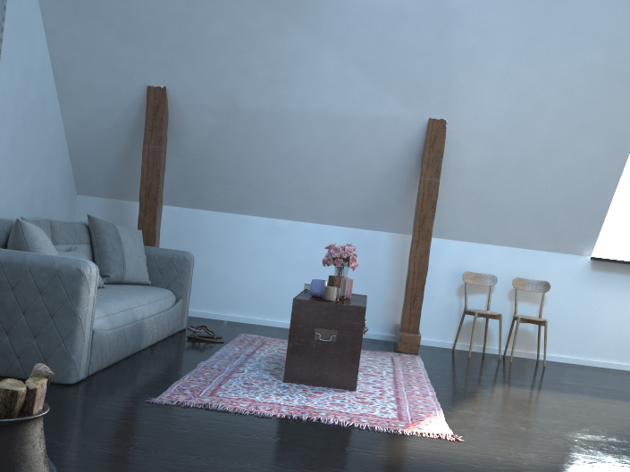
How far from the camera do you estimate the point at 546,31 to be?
556cm

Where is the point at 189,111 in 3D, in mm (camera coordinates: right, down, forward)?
(-1007, -994, 6420)

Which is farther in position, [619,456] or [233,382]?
[233,382]

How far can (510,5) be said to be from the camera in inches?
216

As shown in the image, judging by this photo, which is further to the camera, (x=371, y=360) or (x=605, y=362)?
(x=605, y=362)

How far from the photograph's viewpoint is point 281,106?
20.6ft

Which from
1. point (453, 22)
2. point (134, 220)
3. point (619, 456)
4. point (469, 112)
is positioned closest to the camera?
point (619, 456)

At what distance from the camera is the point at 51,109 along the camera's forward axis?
21.0 feet

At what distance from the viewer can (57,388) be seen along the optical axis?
3810 mm

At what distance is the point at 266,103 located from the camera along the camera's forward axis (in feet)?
20.6

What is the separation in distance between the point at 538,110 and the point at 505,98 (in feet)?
0.90

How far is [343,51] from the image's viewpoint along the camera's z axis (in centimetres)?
588

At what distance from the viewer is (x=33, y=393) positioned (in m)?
2.21

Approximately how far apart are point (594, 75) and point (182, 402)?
3846 mm

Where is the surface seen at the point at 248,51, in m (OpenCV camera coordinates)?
(-0.49, -1.38, 5.99)

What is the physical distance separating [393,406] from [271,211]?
308cm

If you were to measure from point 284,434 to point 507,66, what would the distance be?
3.51 metres

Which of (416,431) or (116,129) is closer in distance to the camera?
(416,431)

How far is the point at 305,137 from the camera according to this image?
643 cm

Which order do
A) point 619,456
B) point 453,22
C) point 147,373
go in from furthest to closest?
point 453,22, point 147,373, point 619,456

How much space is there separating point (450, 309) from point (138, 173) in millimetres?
2953

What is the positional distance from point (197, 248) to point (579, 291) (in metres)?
3.39

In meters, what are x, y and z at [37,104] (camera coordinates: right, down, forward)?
(-2.11, -1.00, 6.14)
